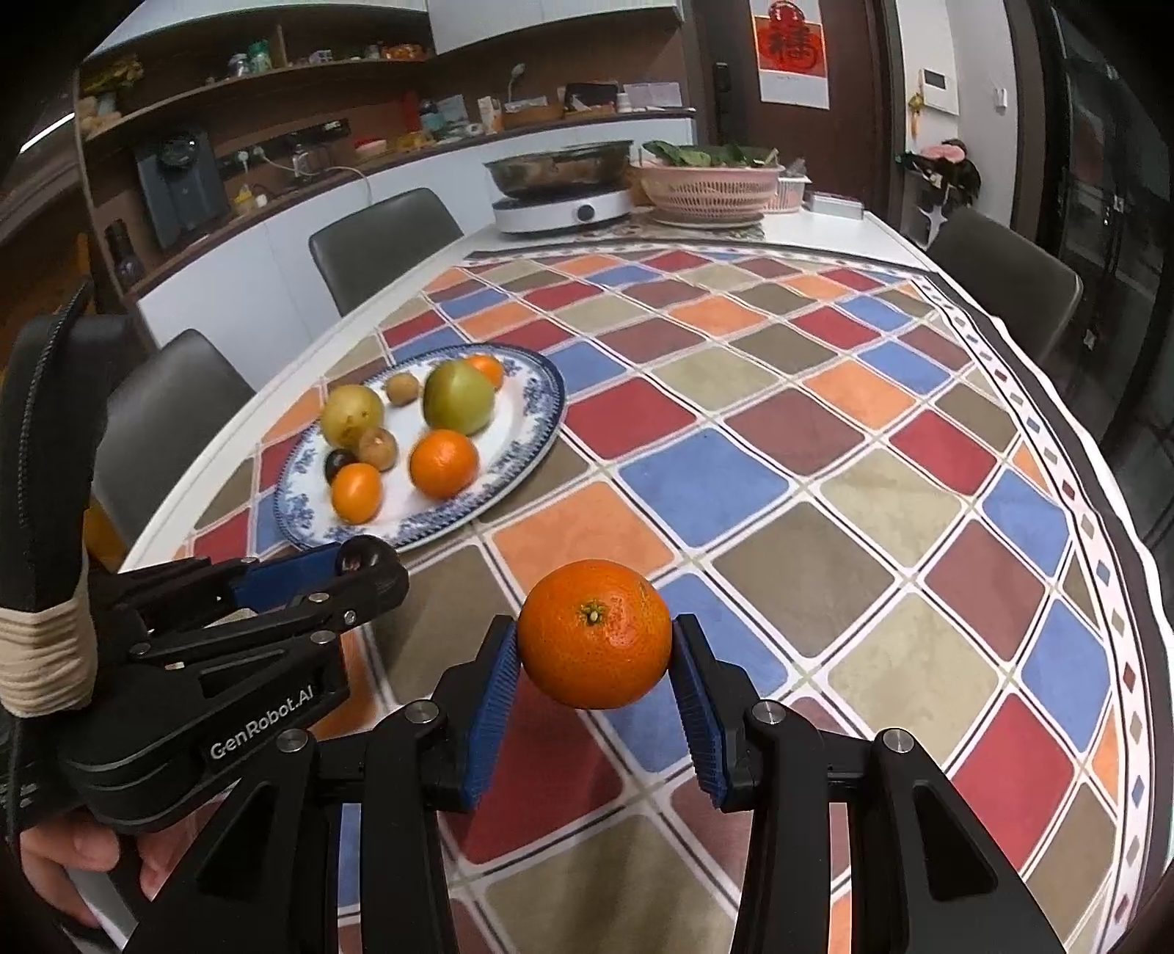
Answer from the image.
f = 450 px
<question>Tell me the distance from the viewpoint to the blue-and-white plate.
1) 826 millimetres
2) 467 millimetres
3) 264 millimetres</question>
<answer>3)</answer>
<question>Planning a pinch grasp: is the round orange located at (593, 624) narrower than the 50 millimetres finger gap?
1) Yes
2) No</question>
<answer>1)</answer>
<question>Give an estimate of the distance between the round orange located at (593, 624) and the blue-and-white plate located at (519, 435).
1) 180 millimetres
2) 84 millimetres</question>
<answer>1)</answer>
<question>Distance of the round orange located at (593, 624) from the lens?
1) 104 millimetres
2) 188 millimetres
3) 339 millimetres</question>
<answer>1)</answer>
